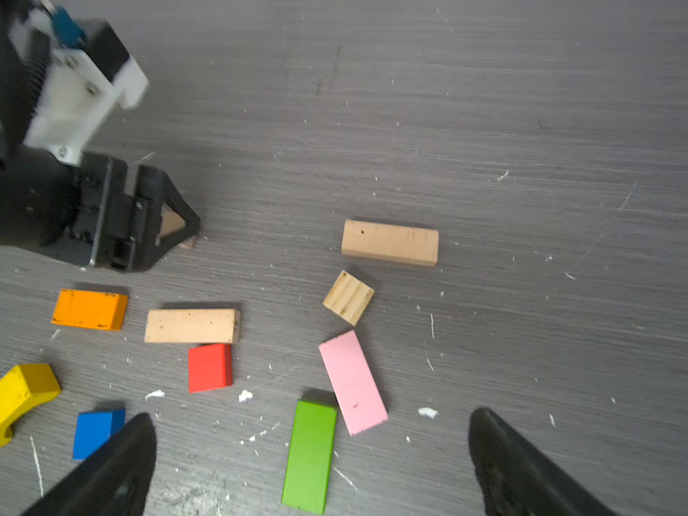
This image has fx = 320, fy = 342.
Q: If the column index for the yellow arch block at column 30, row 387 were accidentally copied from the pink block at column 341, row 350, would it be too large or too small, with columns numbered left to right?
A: Too large.
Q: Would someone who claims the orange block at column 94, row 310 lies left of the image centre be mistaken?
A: No.
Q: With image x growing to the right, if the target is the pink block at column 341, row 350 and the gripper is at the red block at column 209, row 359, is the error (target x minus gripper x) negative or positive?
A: Positive.
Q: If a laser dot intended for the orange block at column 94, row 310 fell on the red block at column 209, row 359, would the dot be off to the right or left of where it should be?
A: Right.
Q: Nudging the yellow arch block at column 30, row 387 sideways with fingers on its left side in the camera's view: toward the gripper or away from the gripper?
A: Toward the gripper.
